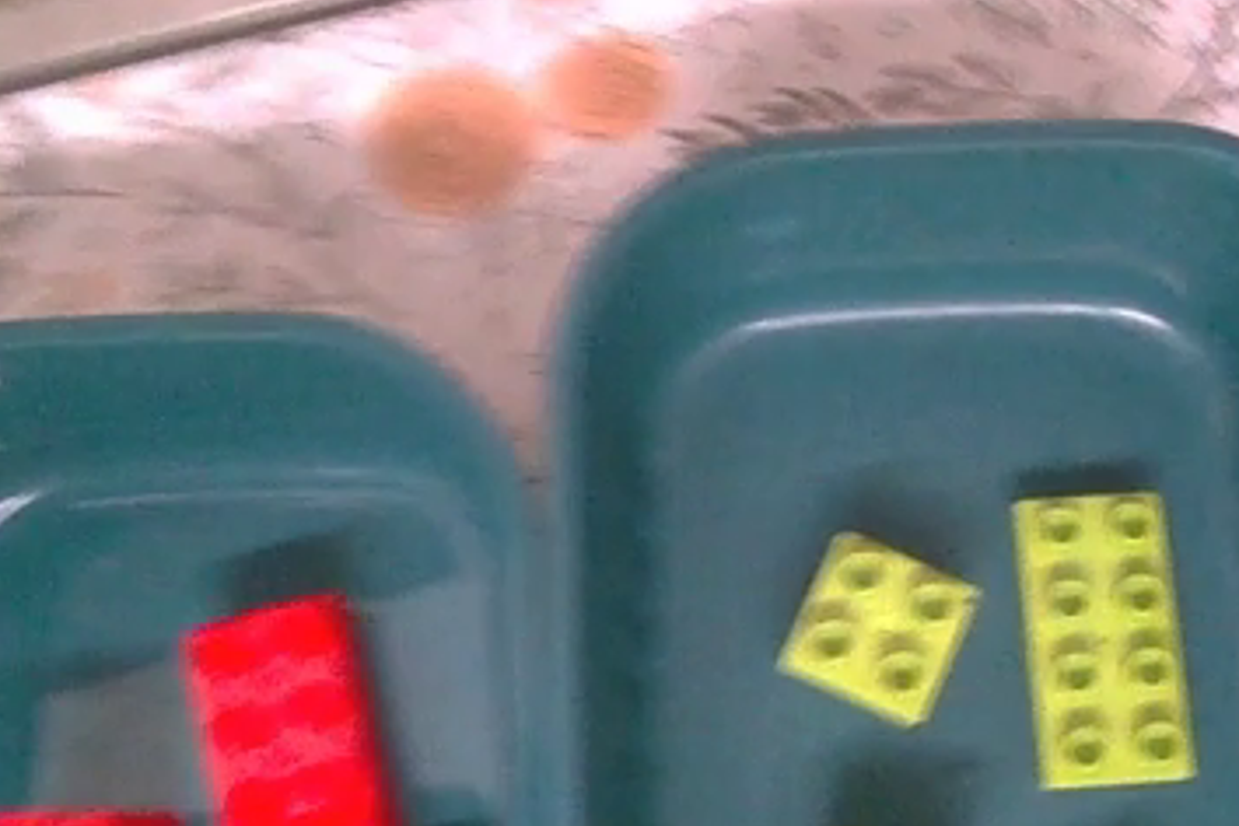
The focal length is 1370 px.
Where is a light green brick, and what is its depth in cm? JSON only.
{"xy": [883, 624], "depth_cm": 28.9}
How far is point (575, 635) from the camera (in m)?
0.248
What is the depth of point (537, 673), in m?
0.244
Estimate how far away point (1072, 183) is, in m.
0.276
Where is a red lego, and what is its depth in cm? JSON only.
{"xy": [285, 698], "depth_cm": 28.8}
